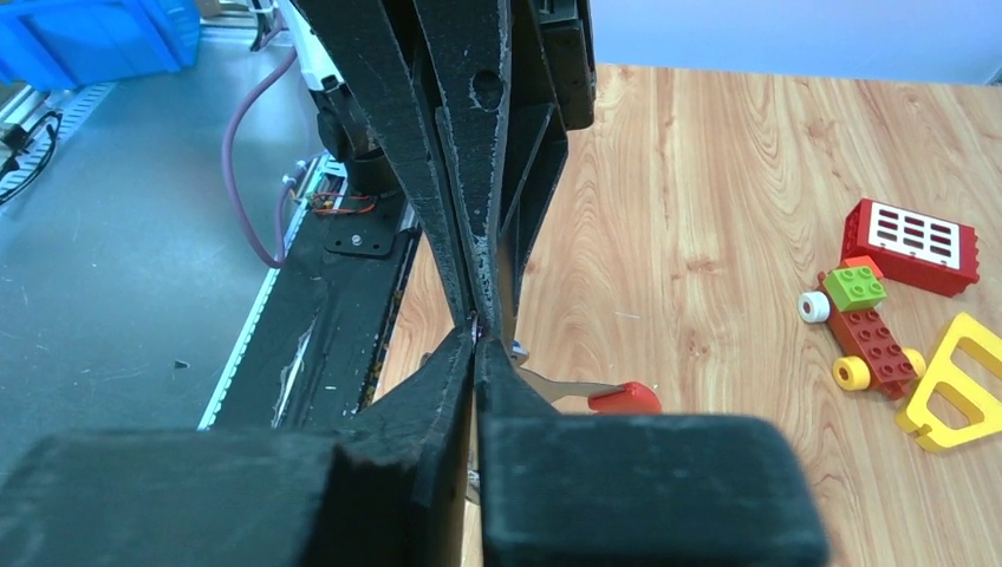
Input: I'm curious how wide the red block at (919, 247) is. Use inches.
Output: 2.7 in
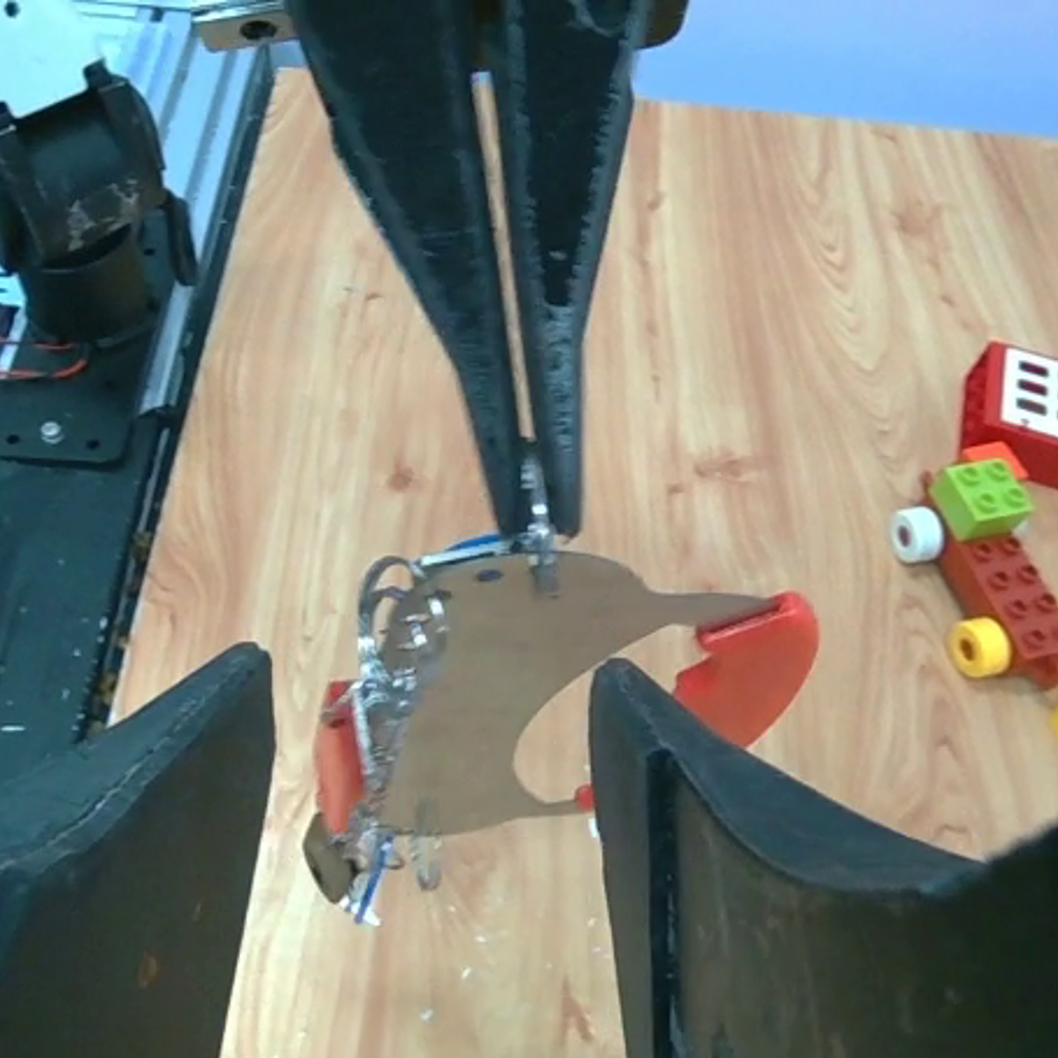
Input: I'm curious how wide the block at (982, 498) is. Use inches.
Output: 1.6 in
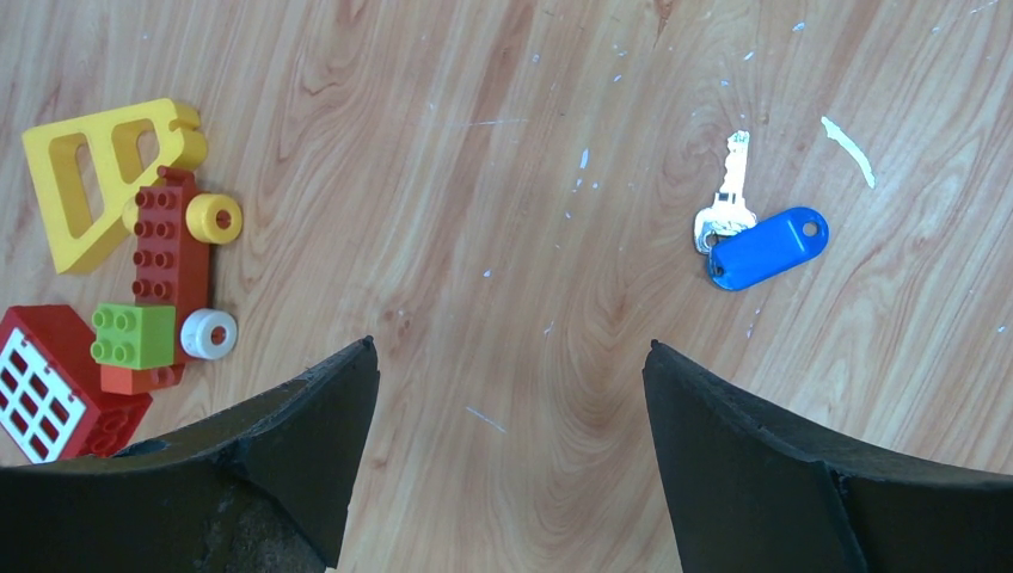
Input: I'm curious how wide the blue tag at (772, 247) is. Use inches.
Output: 0.8 in
